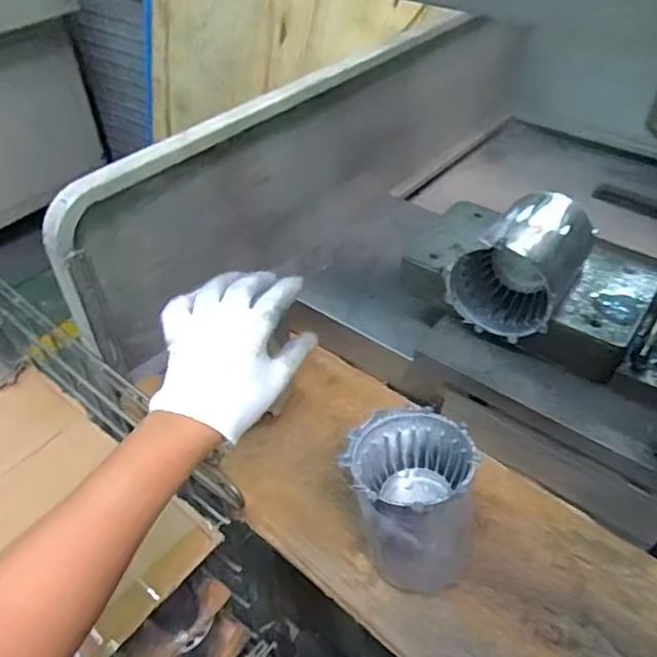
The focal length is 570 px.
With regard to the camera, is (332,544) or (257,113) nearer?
(332,544)

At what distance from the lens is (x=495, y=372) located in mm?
511

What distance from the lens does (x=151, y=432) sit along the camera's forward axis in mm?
409

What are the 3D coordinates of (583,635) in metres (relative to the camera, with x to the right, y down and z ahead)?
(0.197, 0.237, 0.439)

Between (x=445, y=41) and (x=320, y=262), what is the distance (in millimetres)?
414

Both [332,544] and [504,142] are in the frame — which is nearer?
[332,544]

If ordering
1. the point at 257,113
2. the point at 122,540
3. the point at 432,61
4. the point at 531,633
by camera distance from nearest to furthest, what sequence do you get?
the point at 122,540
the point at 531,633
the point at 257,113
the point at 432,61

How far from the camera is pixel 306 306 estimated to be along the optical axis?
2.065ft

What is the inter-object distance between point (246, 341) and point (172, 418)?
80 millimetres

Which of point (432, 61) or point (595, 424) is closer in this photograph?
point (595, 424)

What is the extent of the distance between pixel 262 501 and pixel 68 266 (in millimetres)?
269

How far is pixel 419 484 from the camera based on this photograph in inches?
18.65

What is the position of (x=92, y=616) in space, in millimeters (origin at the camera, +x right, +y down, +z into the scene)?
(-145, 177, 351)

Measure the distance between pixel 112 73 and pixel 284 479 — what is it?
6.347ft

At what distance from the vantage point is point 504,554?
48.1 centimetres

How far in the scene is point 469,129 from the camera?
42.09 inches

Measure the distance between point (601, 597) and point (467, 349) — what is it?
22.7 centimetres

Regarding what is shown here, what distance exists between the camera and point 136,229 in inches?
21.80

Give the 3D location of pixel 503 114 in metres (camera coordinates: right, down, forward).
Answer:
(0.348, -0.426, 1.133)

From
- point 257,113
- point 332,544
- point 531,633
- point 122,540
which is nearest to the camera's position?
point 122,540

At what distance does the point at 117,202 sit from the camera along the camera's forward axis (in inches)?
20.39

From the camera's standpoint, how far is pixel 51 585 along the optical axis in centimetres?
33.1

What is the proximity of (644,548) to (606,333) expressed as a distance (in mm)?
188
